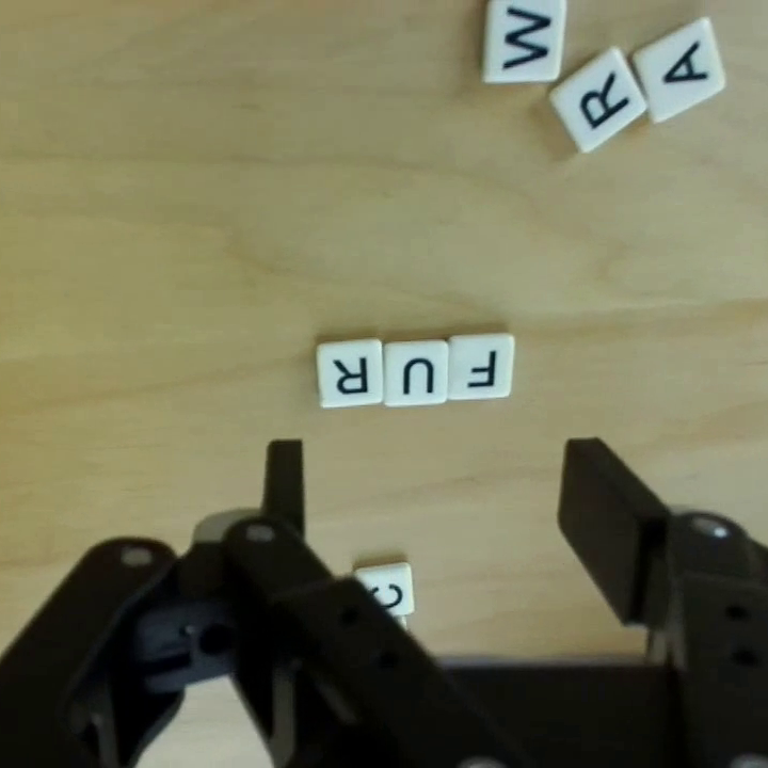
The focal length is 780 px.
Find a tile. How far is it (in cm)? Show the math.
Location: (596, 99)
Edge pixels: (580, 69), (620, 131)
Size in pixels = sqrt((620 - 580)^2 + (131 - 69)^2) = 74 px
Physical size ≈ 1.9 cm
Depth = focal length * physical size / size in pixels = 780 * 1.9 / 74 = 20.0 cm
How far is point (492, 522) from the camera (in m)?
0.252
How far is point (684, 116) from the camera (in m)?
0.204
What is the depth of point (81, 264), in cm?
21.1
